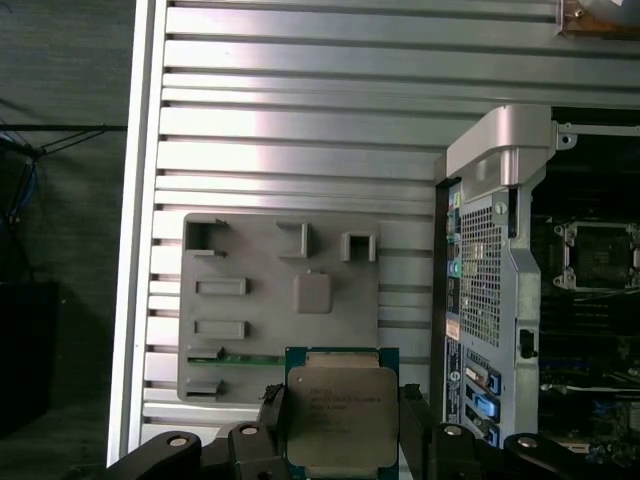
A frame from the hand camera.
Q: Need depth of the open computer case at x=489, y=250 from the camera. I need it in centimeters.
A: Roughly 32.3 centimeters.
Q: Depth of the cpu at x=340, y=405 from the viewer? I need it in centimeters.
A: Its depth is about 15.1 centimeters.
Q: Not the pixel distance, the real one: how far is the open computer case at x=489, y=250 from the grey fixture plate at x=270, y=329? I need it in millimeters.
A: About 239 millimeters.
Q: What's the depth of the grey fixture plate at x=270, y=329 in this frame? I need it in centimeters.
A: Looks like 43.5 centimeters.
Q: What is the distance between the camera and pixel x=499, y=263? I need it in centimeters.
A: 30.2 centimeters or so.
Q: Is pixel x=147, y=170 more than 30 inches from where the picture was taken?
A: no
